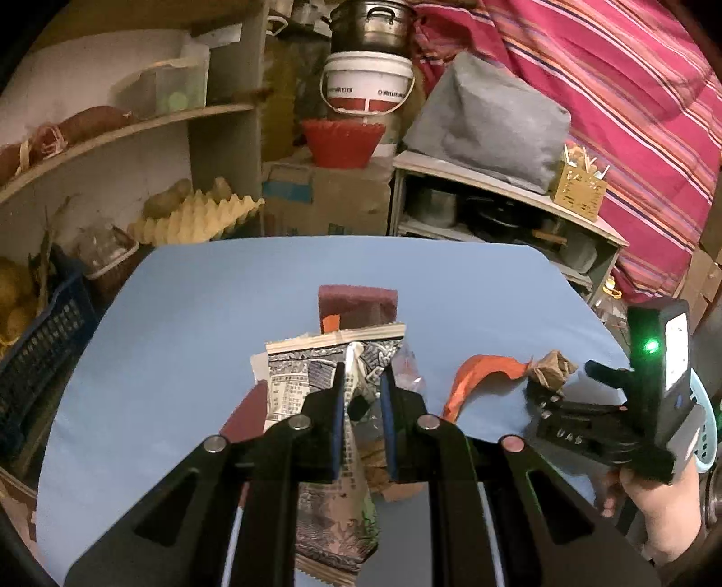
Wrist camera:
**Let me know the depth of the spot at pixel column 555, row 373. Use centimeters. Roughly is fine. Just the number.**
20

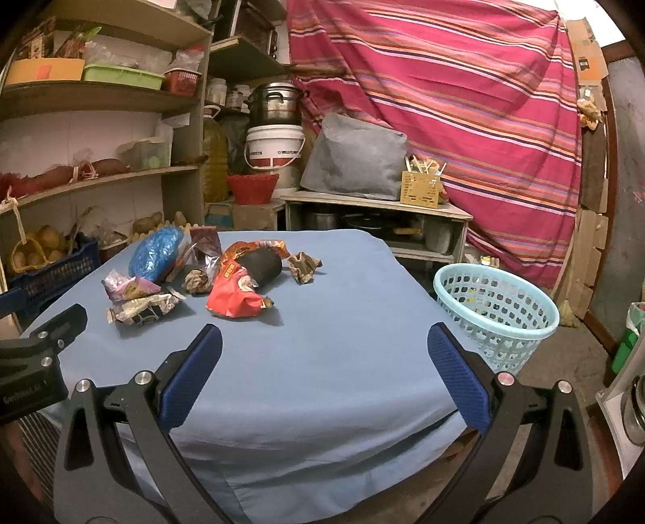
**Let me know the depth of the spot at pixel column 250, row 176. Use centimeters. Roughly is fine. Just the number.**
98

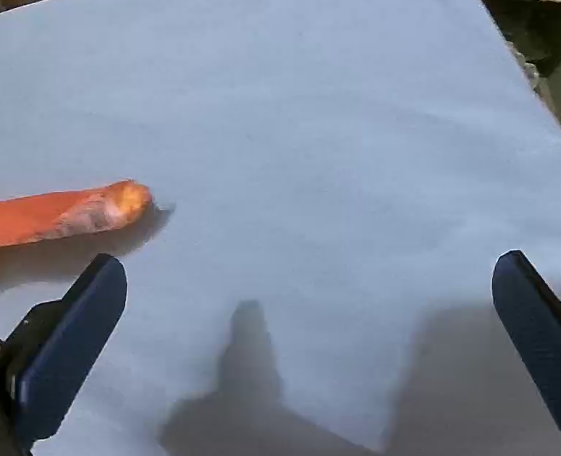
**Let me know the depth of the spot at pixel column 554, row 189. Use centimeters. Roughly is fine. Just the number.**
18

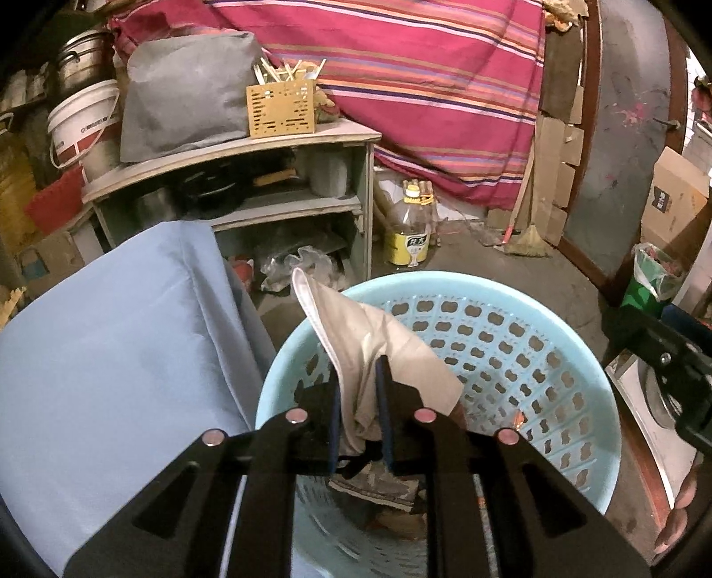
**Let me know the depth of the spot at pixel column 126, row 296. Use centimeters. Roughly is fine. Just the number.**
22

